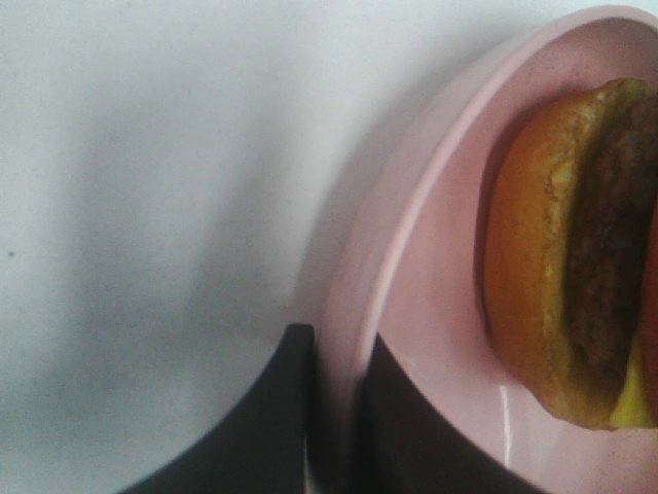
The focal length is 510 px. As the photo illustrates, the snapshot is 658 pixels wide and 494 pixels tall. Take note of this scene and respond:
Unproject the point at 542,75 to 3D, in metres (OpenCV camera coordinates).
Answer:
(0.058, -0.042, 0.142)

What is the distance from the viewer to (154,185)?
0.11 meters

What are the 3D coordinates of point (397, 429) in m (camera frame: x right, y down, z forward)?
(0.010, 0.030, 0.077)

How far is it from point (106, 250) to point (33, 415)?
35 millimetres

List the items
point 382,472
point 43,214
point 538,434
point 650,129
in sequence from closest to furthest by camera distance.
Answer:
point 382,472 < point 43,214 < point 650,129 < point 538,434

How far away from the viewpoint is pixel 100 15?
4.11 inches

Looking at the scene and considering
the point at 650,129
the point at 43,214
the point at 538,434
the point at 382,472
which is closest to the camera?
the point at 382,472

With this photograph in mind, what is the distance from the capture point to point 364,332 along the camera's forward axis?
9.7 centimetres

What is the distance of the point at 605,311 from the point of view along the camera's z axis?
12.0 centimetres

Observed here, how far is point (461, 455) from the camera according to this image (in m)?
0.07

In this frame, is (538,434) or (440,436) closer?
(440,436)

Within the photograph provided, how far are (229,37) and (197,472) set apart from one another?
94 millimetres

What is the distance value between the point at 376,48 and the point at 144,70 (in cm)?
6.4

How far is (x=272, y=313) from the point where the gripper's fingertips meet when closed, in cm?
2.1

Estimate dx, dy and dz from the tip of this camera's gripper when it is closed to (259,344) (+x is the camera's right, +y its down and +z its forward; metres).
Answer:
(-0.018, -0.002, 0.011)

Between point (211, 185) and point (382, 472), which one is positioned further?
point (211, 185)

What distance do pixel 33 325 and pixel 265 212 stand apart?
2.17 inches

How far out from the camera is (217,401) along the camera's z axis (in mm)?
126

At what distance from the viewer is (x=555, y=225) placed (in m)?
0.13

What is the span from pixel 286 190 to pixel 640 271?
0.09m

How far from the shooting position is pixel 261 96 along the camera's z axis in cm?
12.5

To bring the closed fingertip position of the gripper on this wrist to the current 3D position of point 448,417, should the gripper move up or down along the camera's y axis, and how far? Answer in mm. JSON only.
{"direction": "down", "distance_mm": 22}

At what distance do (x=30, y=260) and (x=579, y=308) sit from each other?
121 millimetres

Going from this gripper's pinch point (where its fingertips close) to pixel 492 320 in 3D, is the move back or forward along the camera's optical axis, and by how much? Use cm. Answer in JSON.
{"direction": "forward", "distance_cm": 2.2}

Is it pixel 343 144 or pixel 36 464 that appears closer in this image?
pixel 36 464

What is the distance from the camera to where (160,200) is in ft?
0.38

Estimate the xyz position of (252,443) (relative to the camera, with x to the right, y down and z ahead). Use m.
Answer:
(-0.010, 0.029, 0.070)
